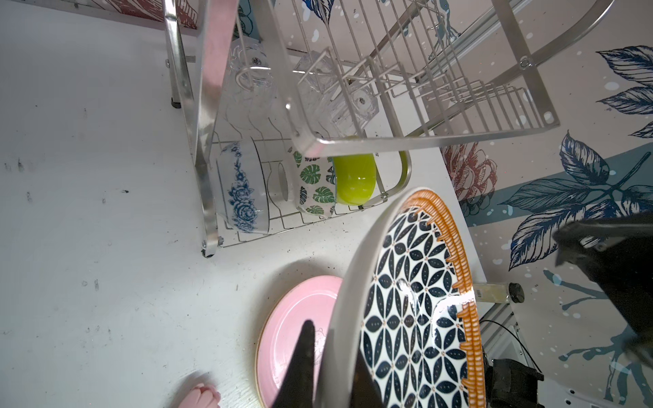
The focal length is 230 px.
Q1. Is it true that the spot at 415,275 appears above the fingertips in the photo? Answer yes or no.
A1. Yes.

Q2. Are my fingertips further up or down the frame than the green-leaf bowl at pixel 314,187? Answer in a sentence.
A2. The fingertips are further down in the frame.

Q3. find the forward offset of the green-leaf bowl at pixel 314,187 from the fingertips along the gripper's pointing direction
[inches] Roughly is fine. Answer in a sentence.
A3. Looking down the gripper's axis, the fingertips are behind the green-leaf bowl at pixel 314,187 by 8 in.

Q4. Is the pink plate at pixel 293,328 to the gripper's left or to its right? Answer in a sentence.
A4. To reach the pink plate at pixel 293,328, the hand has to go left.

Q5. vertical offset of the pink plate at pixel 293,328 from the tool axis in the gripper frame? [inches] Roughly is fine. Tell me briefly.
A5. It's 10 in down.

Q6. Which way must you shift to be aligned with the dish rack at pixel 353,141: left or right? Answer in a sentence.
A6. In the photo, the dish rack at pixel 353,141 is found to the right of the gripper.

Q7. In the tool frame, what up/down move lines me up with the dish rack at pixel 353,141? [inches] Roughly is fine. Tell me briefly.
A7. Go 3 in up.

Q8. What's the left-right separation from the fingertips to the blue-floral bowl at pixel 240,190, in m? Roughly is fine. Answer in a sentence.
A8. Lining my fingers up with the blue-floral bowl at pixel 240,190 takes a sideways move of 0.09 m to the left.

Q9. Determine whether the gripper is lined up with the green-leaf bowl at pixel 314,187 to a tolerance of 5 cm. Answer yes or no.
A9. Yes

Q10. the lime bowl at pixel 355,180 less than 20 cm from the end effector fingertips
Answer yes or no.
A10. No

